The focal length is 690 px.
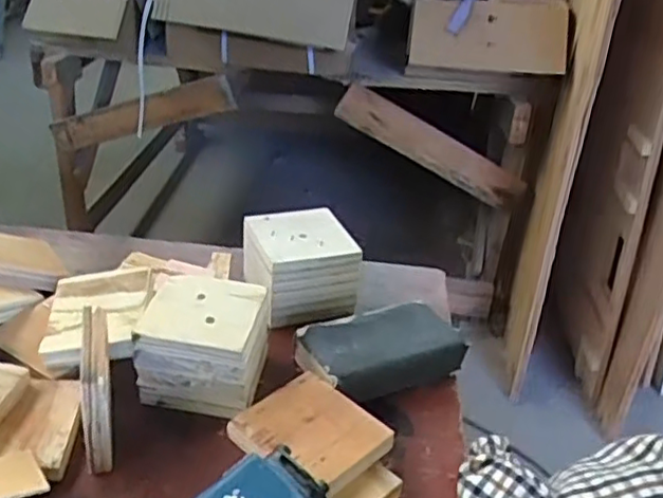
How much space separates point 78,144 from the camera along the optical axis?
1.542 m

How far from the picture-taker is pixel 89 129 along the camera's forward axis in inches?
59.45

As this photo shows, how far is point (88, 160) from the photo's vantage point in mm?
1575

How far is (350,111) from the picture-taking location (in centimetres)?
142.4

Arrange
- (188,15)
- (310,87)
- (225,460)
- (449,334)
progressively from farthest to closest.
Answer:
1. (310,87)
2. (188,15)
3. (449,334)
4. (225,460)

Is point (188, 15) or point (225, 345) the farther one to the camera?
point (188, 15)

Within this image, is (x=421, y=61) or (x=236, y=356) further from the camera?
(x=421, y=61)

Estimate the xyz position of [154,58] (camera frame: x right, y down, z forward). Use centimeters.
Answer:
(-35.7, -38.5, 139.2)

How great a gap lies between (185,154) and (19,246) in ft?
5.971

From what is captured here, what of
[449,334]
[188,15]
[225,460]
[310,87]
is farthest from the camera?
[310,87]

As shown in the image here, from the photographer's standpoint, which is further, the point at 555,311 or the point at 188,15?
the point at 555,311

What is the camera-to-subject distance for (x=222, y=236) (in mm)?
2787

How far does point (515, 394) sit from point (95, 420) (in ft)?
3.998

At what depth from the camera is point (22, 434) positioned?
19.29 inches

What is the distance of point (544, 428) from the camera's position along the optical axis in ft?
5.014

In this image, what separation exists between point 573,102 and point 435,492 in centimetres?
107.0

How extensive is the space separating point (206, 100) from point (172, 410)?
0.983 meters

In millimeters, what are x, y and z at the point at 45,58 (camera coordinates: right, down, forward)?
(-566, -377, 1357)

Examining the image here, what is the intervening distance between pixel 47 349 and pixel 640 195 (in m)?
1.139

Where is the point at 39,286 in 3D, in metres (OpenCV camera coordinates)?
(-0.272, 0.034, 0.630)

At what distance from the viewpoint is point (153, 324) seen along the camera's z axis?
518 mm

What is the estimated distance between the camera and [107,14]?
1277mm

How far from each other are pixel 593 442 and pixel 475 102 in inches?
31.99
